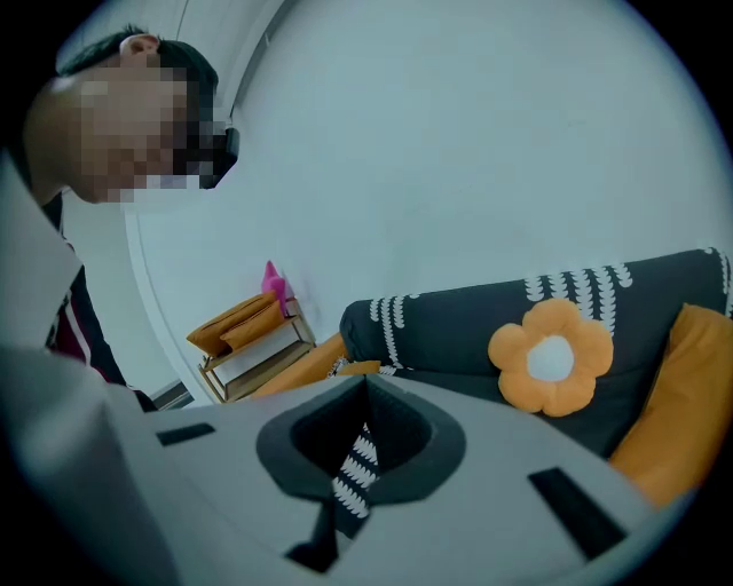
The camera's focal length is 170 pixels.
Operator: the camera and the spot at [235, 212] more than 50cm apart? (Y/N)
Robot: Y
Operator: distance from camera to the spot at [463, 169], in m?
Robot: 0.388m
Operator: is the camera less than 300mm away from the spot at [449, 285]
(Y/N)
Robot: N
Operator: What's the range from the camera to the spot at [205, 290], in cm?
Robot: 90.2cm
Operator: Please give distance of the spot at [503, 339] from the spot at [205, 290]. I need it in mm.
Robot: 1516mm
